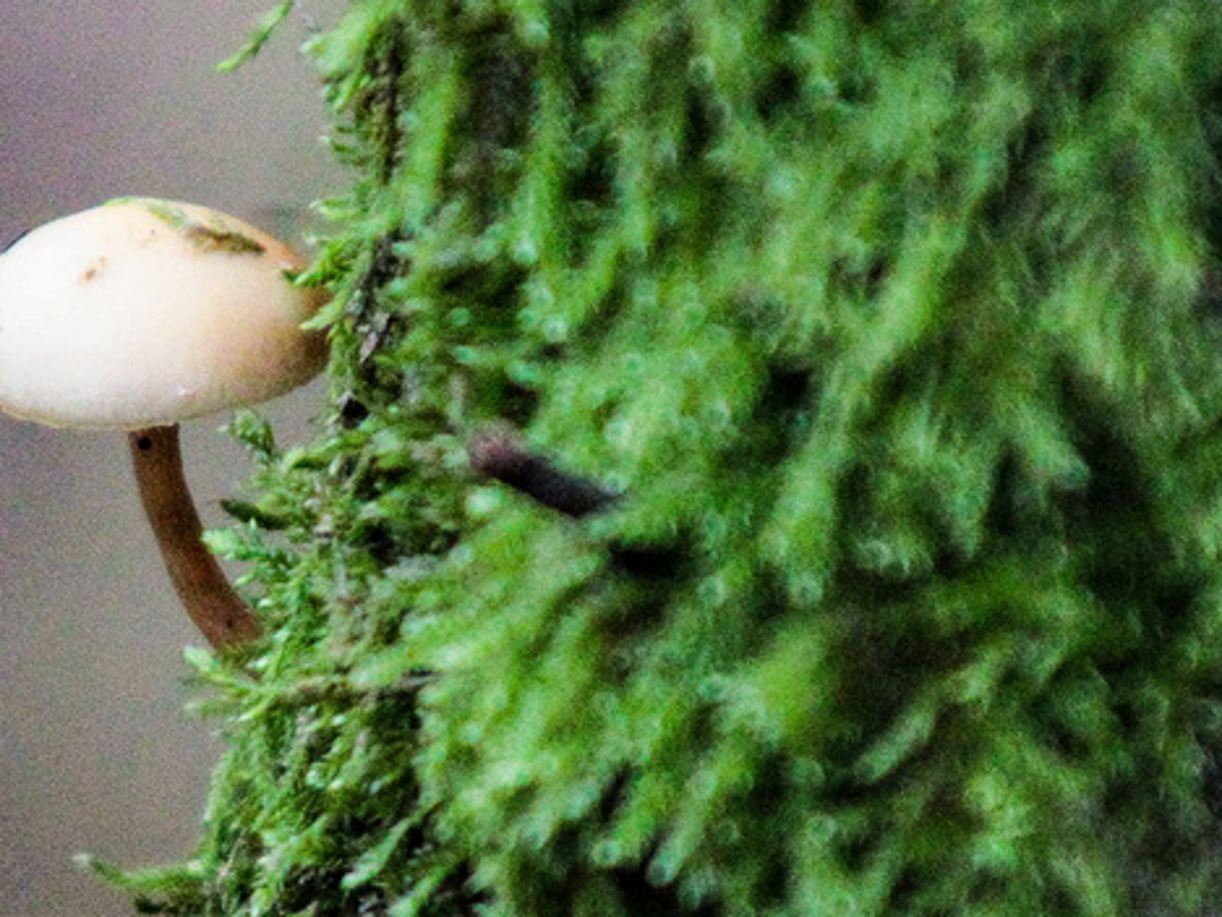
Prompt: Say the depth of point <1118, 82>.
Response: Somewhere near 10.6 cm.

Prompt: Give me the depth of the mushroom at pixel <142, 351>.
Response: The depth is 14.7 cm.

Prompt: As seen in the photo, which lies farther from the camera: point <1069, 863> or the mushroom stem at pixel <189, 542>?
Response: the mushroom stem at pixel <189, 542>

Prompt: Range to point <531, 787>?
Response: Its depth is about 11.5 cm.

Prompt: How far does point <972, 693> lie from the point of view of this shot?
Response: The camera is 10.8 cm from point <972, 693>.

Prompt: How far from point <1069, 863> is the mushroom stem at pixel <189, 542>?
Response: Looks like 6.4 cm.

